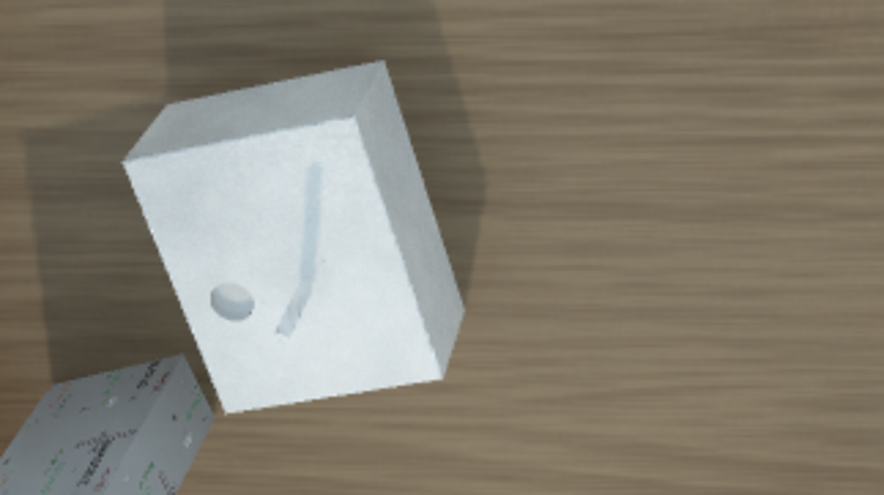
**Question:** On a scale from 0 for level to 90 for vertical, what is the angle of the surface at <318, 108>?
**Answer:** approximately 90°

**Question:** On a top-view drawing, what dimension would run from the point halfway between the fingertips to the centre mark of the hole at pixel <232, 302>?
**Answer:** approximately 7 in

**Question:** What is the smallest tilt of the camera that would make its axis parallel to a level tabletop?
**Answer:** approximately 60°

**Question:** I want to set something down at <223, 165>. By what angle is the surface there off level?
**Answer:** approximately 0°

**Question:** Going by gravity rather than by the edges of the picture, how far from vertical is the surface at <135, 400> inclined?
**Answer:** approximately 0°

